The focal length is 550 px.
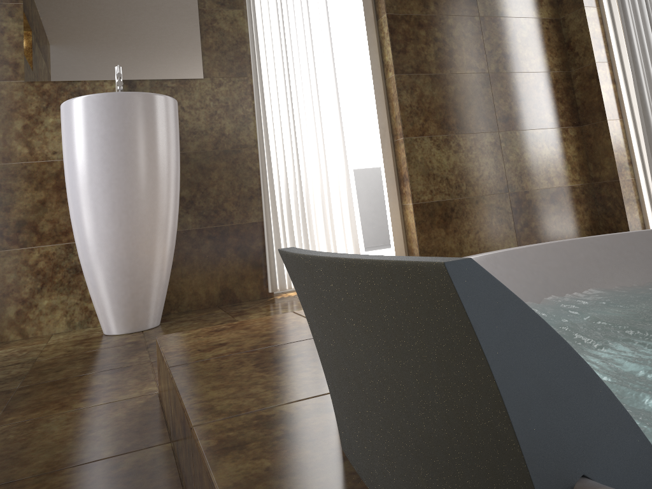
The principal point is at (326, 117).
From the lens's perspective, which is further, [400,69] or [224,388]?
[400,69]

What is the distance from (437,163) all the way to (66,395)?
215 centimetres

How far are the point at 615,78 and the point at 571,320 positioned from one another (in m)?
2.64

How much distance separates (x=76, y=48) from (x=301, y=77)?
3.50 ft

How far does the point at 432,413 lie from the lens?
342mm

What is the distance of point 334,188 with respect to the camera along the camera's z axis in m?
2.79

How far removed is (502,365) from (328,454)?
0.35m

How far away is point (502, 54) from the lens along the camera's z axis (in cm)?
335

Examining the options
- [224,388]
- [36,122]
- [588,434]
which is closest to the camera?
[588,434]

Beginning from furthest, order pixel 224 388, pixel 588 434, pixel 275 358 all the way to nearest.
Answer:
pixel 275 358, pixel 224 388, pixel 588 434

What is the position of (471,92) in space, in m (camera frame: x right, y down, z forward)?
(0.85, -0.15, 3.21)

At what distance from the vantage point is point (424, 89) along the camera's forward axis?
10.2 feet

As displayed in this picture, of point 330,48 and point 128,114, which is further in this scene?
point 330,48

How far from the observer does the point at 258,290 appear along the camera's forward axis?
8.43 feet

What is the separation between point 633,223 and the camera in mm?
3183

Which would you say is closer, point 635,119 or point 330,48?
point 330,48

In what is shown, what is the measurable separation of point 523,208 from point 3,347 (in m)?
2.63

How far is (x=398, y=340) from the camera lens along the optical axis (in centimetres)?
35

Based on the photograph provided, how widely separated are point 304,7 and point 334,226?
3.78 feet

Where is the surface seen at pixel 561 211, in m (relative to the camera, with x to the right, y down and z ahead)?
(1.40, 0.55, 3.27)

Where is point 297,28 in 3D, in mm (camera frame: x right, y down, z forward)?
(-153, -469, 2901)

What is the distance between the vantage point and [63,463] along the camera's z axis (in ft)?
3.02

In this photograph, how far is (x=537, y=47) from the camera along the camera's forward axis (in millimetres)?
3460
